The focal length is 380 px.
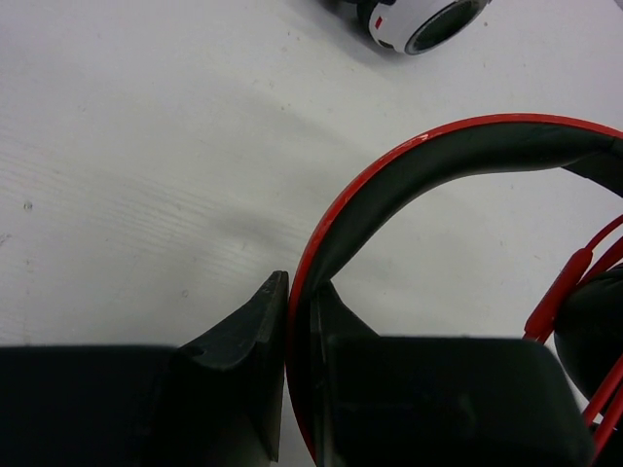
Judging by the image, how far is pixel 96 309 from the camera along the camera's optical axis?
0.675 ft

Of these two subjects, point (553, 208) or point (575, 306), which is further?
point (553, 208)

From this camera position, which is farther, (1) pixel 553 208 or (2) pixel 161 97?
(1) pixel 553 208

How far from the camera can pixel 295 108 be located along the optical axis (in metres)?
0.276

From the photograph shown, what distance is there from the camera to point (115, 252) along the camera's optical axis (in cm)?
21.2

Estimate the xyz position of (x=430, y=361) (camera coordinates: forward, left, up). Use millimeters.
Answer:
(33, -10, -11)

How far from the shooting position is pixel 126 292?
21.4cm

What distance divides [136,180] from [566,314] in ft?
0.731

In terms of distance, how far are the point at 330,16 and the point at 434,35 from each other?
8.2 centimetres

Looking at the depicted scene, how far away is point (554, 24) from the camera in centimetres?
46.1

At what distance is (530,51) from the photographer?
0.430 meters

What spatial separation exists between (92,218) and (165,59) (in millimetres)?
107

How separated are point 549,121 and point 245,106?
0.194m

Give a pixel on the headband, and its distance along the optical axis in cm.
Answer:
(438, 155), 11.5 cm

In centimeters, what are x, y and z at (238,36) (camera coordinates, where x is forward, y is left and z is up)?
(25.8, 5.2, 13.8)

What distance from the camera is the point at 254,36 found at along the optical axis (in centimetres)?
26.4

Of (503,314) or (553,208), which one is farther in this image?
(553,208)

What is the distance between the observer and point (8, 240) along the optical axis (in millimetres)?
189
